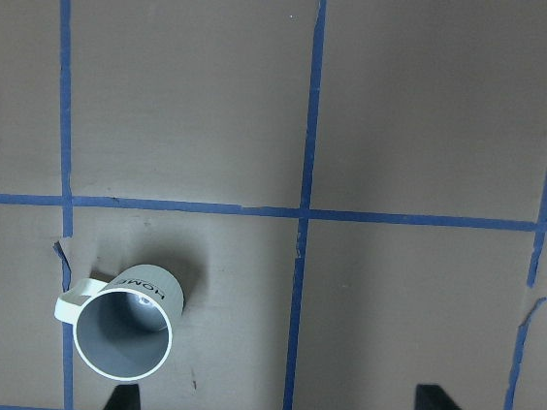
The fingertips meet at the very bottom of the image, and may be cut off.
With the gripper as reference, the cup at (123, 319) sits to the left.
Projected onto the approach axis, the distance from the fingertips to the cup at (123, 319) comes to 0.30 m.
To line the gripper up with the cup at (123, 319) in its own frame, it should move 0.13 m to the left and 0.07 m down.
